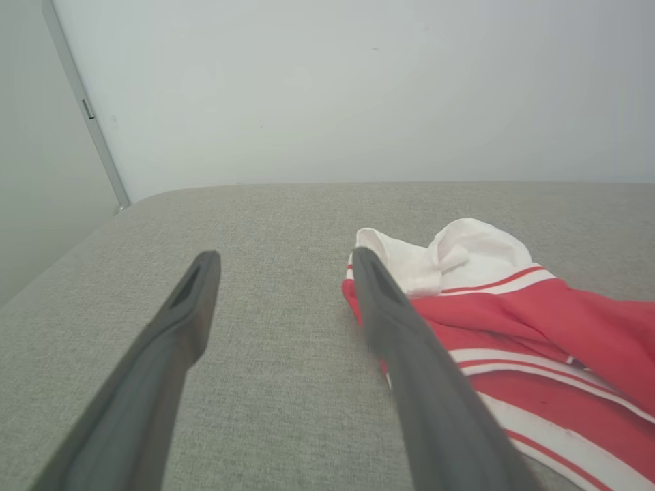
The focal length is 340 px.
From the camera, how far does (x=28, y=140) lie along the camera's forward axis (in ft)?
1.637

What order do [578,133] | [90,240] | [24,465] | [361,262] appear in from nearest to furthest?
[361,262], [24,465], [90,240], [578,133]

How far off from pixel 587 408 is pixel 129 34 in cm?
77.0

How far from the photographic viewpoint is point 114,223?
0.433 meters

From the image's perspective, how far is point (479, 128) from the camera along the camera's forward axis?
0.588m

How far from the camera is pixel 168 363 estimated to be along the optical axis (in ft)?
0.223

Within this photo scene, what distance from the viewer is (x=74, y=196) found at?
60.2 cm

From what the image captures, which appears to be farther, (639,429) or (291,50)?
(291,50)

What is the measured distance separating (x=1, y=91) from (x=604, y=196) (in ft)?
2.748

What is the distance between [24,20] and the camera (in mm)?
472

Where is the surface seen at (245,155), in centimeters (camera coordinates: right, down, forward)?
(-16.4, -18.2, 65.8)

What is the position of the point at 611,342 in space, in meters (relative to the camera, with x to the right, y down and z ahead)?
(0.163, 0.056, 0.199)

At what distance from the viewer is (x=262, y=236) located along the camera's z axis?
0.357 m

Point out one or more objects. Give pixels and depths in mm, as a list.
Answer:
- garment (583, 334): 204 mm

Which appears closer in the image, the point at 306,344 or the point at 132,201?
the point at 306,344

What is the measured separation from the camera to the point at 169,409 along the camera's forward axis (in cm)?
6.7

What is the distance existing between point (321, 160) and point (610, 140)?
1.625 feet

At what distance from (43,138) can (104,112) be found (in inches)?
5.69
